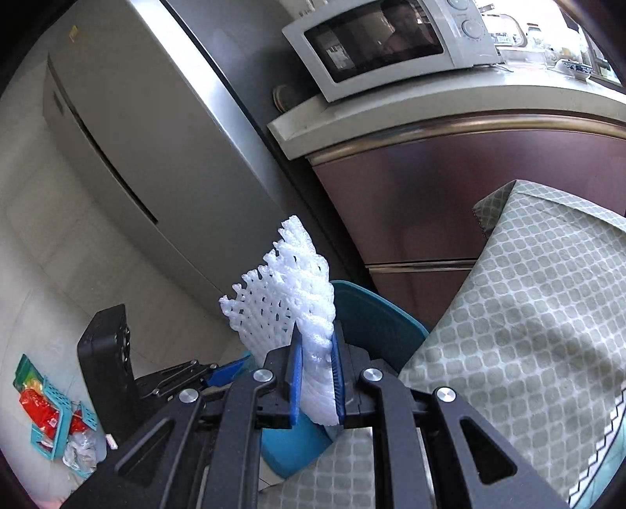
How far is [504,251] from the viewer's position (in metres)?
0.152

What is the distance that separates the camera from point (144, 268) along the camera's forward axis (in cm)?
104.8

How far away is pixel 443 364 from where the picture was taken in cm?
12.9

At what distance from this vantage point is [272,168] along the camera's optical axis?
0.445 meters

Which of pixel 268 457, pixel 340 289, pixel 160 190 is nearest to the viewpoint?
pixel 268 457

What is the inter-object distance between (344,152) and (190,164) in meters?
0.321

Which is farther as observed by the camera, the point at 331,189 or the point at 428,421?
the point at 331,189

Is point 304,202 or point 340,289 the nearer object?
point 340,289

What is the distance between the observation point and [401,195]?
0.439m

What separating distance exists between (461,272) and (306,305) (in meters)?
0.546

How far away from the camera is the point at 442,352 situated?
0.135 meters

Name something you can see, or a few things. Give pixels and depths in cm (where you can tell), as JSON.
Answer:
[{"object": "microwave", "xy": [391, 43]}, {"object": "fridge", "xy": [137, 137], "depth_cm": 39.4}, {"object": "green patterned cloth", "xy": [528, 313]}, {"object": "white foam fruit net", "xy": [290, 290]}]

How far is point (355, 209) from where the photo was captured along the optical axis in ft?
1.685

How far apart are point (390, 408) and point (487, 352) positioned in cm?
10.3

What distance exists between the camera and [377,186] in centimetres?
44.5

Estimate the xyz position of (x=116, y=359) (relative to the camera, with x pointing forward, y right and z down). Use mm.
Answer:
(94, -112, 49)

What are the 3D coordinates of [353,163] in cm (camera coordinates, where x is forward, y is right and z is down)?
(42.2, 7.4, -20.5)

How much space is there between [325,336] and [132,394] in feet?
0.418
